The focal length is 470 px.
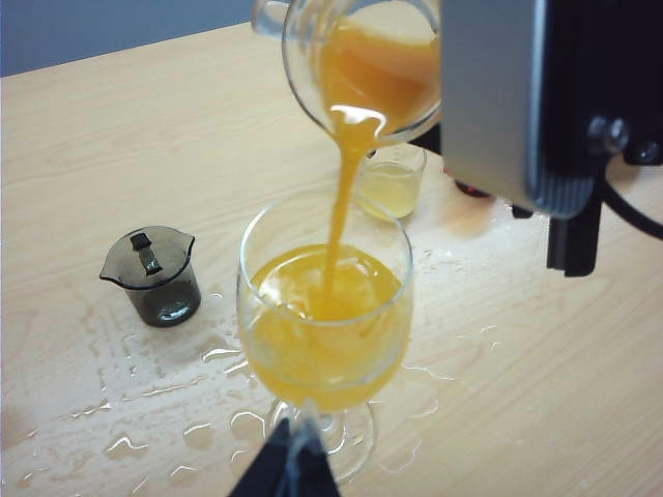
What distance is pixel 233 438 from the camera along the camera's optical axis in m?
0.324

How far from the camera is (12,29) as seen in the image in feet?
1.827

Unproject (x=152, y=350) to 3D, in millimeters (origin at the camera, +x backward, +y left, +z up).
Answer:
(-363, 144, -77)

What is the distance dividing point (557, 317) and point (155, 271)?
1.106 feet

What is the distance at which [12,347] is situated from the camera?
359 mm

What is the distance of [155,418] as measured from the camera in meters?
0.330

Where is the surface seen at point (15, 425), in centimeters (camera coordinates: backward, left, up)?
(-32.3, 22.3, -12.0)

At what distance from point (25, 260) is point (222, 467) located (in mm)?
258

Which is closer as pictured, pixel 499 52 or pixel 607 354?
pixel 499 52

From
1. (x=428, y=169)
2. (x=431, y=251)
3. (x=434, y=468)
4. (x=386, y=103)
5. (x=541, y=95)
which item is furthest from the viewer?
(x=428, y=169)

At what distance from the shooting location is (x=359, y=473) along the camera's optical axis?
31.2 centimetres

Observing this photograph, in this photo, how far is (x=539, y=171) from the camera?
0.281ft

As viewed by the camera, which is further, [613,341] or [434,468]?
[613,341]

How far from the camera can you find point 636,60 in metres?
0.083

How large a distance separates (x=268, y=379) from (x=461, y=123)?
0.460 feet

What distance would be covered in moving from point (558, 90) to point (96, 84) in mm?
634

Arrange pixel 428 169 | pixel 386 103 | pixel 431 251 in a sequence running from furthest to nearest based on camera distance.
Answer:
pixel 428 169 → pixel 431 251 → pixel 386 103

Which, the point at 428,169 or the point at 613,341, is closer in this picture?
the point at 613,341

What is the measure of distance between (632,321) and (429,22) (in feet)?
1.140

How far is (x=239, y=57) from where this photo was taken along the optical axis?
2.094 ft

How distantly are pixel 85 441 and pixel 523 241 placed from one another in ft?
1.291

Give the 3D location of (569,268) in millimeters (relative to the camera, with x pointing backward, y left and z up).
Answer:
(-174, -84, -7)

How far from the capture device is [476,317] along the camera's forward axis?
393mm
